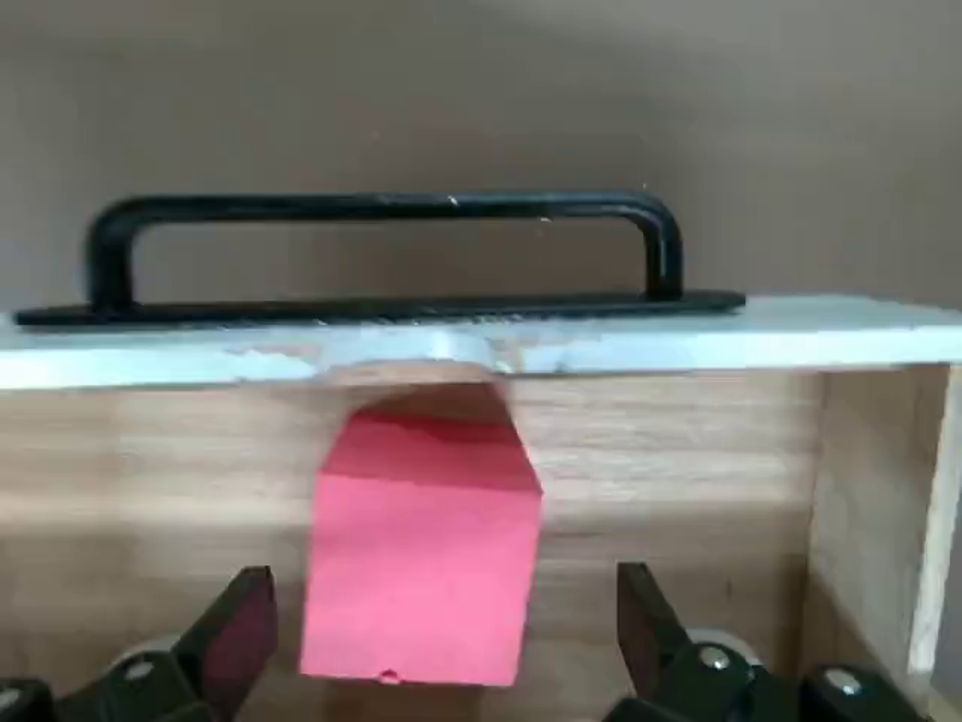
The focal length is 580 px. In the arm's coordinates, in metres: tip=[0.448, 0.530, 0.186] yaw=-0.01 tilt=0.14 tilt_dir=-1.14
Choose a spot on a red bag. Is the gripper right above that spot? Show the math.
Red bag: at (421, 549)
Going straight down, the gripper lands at: (451, 567)
Error right in the image ~ -0.007 m
Error up in the image ~ 0.012 m
Image right, in the arm's axes = (cos(yaw), sin(yaw)) = (cos(-0.01), sin(-0.01)) = (1.000, -0.010)
Image up, in the arm's axes = (-sin(yaw), cos(yaw)) = (0.010, 1.000)
Move = error right * image right + error up * image up = -0.007 * (1.000, -0.010) + 0.012 * (0.010, 1.000) = (-0.007, 0.012) m
New position = tip + move = (0.448, 0.530) + (-0.007, 0.012) = (0.441, 0.542) m
Length of the move = sqrt((-0.007)**2 + 0.012**2) = 0.014 m
Lined up (within 0.02 m)? 0.014 < 0.02, so yes
